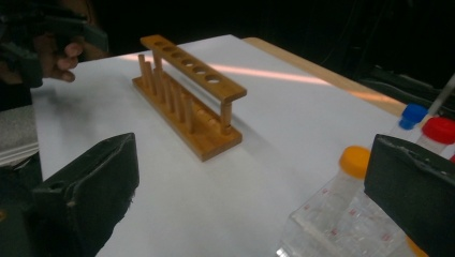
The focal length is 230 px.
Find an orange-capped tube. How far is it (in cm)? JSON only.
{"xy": [354, 160], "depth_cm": 14.7}
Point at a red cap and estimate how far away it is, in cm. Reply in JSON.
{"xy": [439, 131], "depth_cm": 16.7}
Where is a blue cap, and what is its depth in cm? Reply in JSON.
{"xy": [414, 116], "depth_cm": 20.1}
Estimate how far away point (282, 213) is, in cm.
24.8
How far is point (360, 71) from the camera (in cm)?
159.0
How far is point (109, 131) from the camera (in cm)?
34.3
